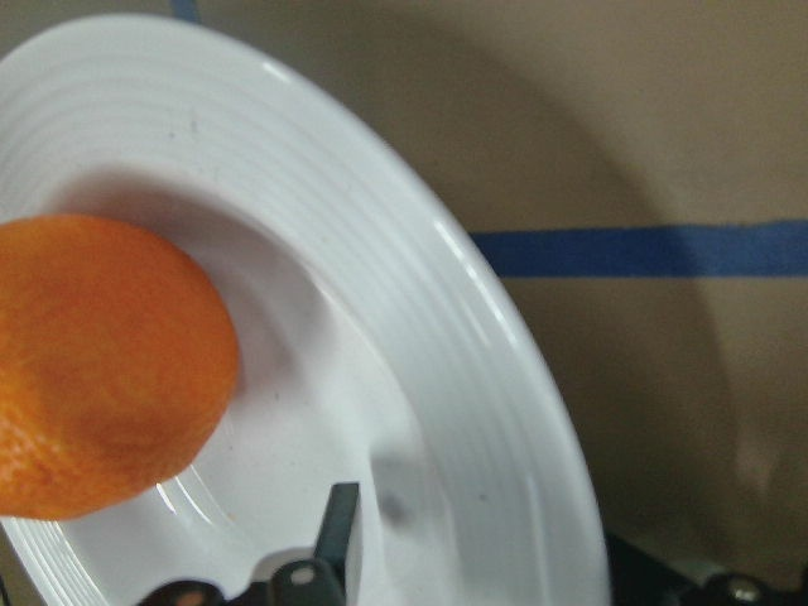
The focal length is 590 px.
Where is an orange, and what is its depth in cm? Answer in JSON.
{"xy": [119, 347], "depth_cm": 12.1}
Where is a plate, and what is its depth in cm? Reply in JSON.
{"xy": [397, 378], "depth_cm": 10.8}
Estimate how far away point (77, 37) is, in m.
0.124
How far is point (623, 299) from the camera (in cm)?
11.4
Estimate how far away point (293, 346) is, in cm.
15.2
